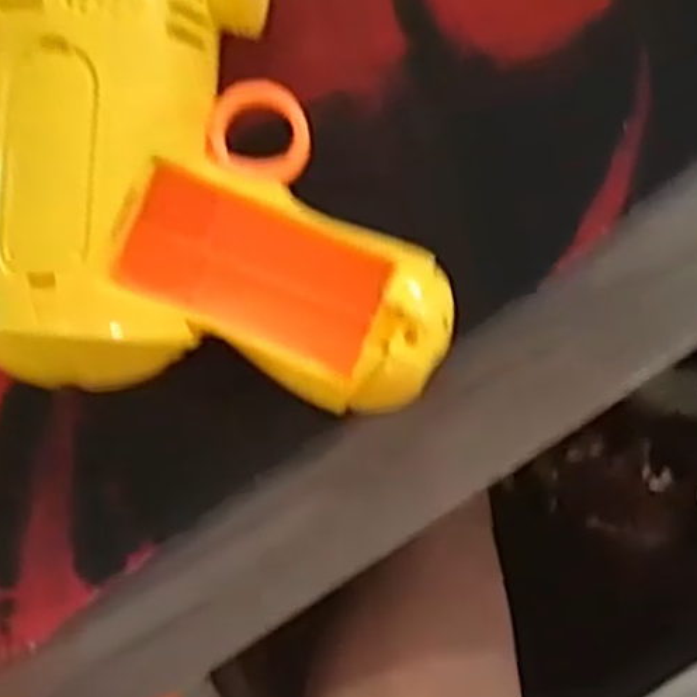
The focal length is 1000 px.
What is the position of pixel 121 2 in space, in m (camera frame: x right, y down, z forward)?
(-0.050, -0.077, 0.229)

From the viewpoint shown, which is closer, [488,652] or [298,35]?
[298,35]

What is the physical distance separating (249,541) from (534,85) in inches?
5.72

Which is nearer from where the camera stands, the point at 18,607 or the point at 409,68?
the point at 409,68

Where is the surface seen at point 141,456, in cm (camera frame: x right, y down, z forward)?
(-5.7, 3.0, 28.1)

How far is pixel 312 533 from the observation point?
0.914ft

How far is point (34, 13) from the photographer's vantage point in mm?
228

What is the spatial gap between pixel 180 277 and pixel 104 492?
0.232ft

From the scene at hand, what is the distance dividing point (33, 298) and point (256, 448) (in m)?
0.07

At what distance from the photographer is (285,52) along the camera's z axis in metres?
0.27

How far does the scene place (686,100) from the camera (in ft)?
0.83

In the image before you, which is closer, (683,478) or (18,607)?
(18,607)

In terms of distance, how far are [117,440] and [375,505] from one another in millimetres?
73

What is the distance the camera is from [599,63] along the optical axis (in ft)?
0.84

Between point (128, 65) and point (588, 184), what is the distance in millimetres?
116

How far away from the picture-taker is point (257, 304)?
10.07 inches

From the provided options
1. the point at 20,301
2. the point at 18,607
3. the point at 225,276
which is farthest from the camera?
the point at 18,607

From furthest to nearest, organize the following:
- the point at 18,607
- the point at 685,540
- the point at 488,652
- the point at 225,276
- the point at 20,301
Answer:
the point at 685,540, the point at 488,652, the point at 18,607, the point at 225,276, the point at 20,301

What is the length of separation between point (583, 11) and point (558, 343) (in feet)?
0.28

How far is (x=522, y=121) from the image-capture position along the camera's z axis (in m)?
0.26

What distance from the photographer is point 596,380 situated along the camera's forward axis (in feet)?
0.85

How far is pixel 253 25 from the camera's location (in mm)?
255

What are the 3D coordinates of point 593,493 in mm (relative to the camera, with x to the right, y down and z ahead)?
(117, 70, 470)
